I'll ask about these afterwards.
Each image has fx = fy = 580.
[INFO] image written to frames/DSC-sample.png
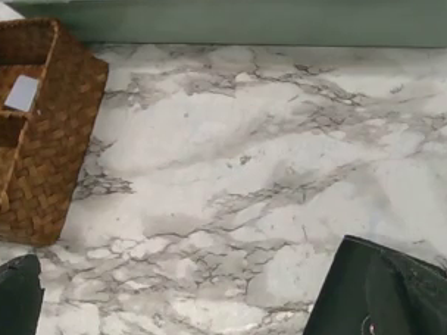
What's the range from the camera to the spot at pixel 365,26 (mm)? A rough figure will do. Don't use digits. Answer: Four hundred thirty-three millimetres.
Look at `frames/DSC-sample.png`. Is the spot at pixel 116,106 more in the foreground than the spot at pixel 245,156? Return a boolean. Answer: False
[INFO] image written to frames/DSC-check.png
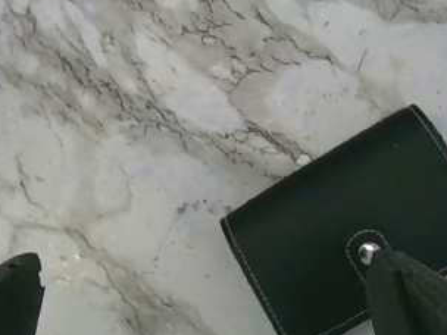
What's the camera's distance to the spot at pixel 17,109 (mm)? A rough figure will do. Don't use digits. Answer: Three hundred nineteen millimetres.
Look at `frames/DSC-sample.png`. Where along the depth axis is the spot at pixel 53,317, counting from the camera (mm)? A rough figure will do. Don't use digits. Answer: Four hundred eighty-nine millimetres.
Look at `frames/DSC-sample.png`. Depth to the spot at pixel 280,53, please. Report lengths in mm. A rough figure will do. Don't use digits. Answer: Five hundred two millimetres.
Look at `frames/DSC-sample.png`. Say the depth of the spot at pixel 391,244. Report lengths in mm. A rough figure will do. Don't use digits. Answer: Four hundred five millimetres.
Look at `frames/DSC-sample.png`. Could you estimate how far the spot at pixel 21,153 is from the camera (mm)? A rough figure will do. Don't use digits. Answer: Four hundred sixty-eight millimetres.
